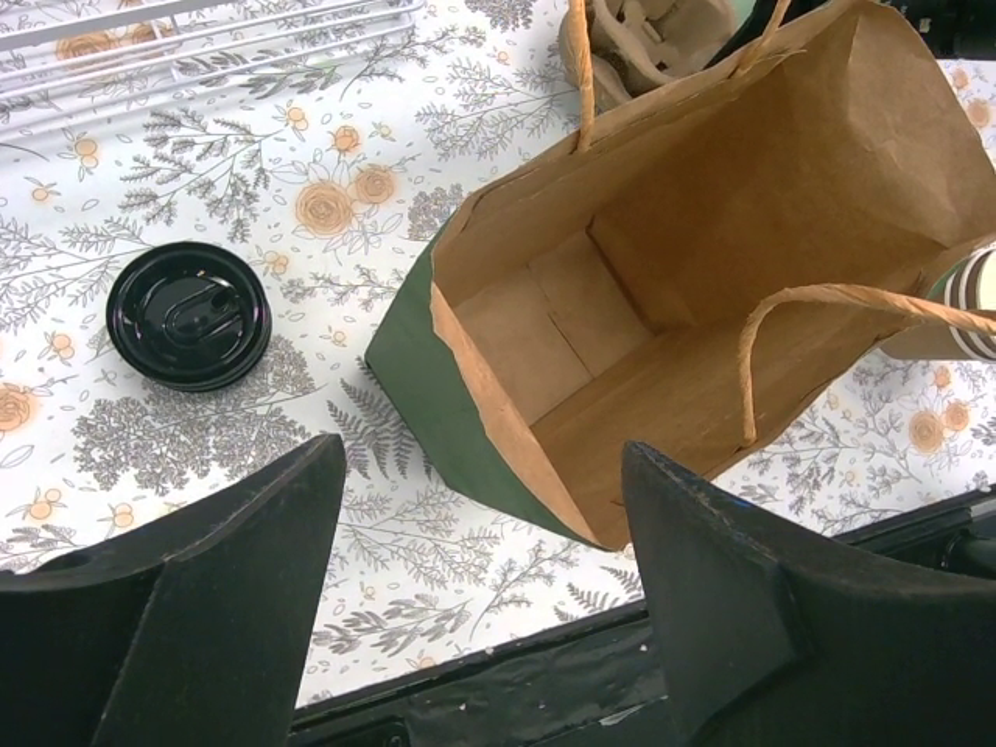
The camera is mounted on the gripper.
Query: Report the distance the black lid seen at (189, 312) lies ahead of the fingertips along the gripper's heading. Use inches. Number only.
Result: 7.6
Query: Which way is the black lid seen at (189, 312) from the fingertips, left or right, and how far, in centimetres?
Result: left: 18.6
